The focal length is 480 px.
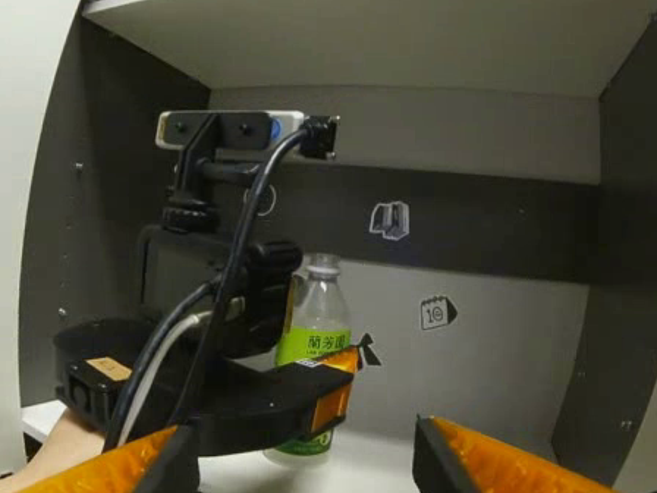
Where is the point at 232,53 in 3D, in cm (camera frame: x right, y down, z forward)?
(-10.3, -23.8, 46.2)

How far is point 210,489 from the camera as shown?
316mm

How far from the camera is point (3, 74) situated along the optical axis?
292mm

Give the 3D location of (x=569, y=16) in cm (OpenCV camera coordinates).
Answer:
(18.8, -19.3, 28.2)

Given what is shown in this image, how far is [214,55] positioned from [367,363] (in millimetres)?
424

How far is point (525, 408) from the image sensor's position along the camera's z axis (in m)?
0.442

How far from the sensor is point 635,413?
0.743 feet

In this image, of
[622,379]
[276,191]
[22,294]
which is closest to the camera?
[622,379]

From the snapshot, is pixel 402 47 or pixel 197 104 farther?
pixel 197 104

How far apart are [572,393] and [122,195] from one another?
1.714 feet

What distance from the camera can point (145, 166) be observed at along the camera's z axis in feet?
1.626

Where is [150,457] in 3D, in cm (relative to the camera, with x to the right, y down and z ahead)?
(-5.2, 7.3, 12.0)

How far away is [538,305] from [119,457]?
427 millimetres

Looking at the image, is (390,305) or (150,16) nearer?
(150,16)

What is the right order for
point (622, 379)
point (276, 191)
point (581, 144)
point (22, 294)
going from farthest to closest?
point (276, 191) → point (581, 144) → point (22, 294) → point (622, 379)

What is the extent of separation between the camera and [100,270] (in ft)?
1.473

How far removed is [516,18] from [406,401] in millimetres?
434

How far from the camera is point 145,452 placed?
123 millimetres

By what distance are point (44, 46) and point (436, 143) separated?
40.8 centimetres

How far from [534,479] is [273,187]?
483mm

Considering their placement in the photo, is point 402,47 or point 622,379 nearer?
point 622,379

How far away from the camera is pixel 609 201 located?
37.9 cm

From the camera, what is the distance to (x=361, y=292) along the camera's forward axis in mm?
503
